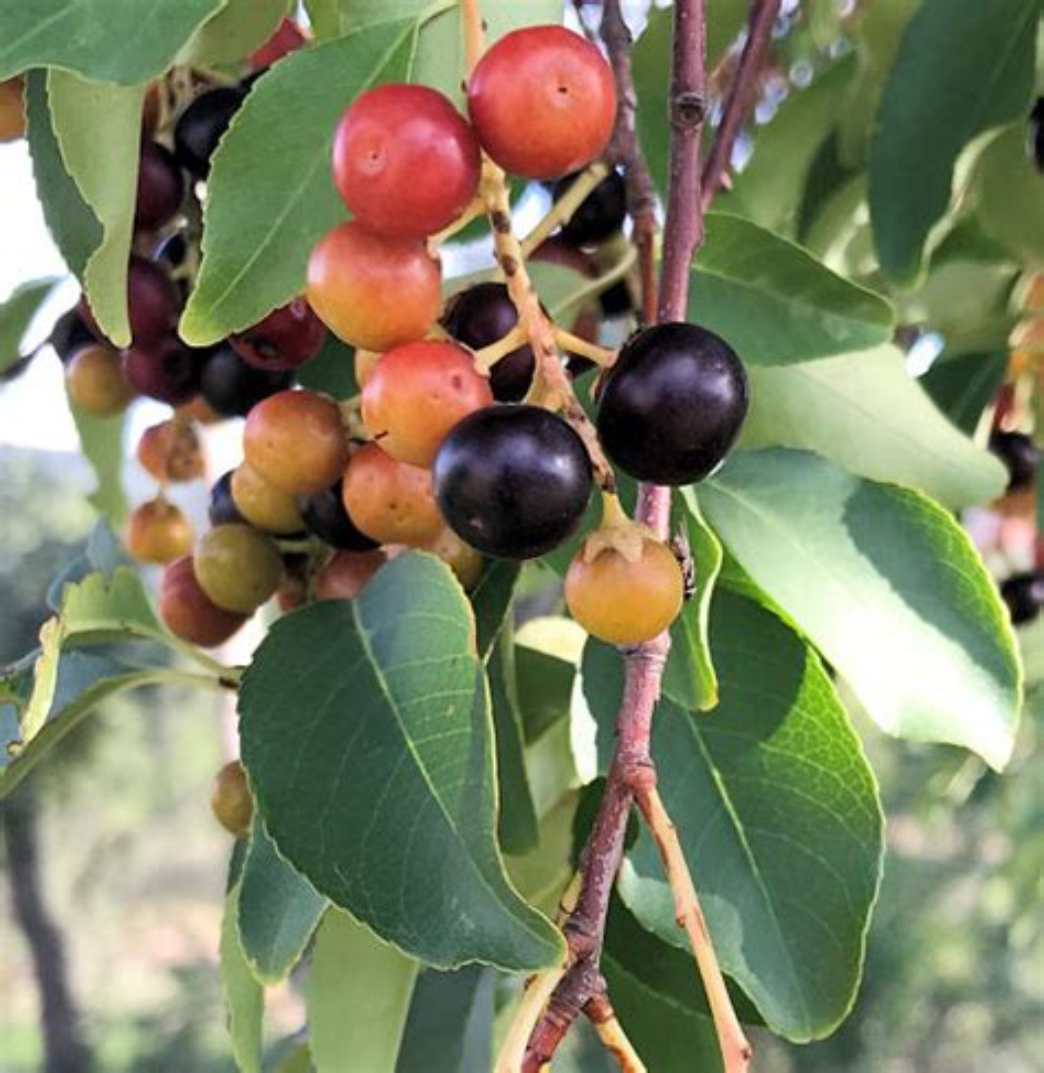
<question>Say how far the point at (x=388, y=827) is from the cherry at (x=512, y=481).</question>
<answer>2.3cm</answer>
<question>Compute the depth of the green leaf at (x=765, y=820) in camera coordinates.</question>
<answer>17.7cm</answer>
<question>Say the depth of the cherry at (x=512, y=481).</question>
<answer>14.7cm</answer>
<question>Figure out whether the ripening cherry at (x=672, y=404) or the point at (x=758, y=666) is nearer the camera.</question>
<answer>the ripening cherry at (x=672, y=404)</answer>
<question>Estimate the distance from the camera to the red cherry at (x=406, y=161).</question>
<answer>15.0cm</answer>
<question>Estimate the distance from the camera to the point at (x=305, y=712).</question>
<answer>16.4cm</answer>
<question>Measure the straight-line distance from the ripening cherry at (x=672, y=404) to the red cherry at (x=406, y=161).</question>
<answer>2.2cm</answer>
